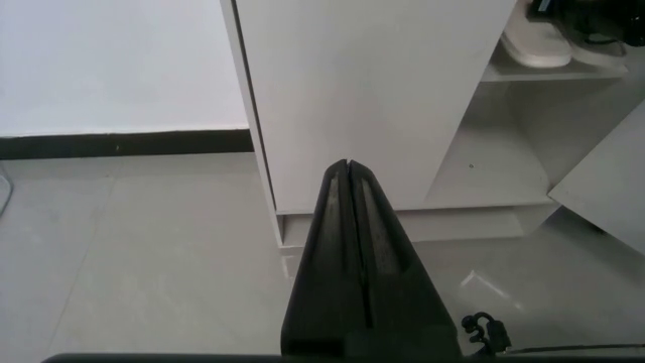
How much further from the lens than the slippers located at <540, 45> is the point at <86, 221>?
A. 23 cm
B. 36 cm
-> B. 36 cm
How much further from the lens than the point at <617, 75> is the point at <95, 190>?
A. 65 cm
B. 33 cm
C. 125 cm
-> B. 33 cm
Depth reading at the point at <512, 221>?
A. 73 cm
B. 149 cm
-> A. 73 cm
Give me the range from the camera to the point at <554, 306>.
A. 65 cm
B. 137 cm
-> A. 65 cm
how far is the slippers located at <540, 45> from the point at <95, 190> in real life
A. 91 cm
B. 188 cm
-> A. 91 cm
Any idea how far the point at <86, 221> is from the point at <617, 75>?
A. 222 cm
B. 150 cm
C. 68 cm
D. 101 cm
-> D. 101 cm
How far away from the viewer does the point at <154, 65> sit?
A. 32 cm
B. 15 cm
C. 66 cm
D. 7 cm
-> C. 66 cm
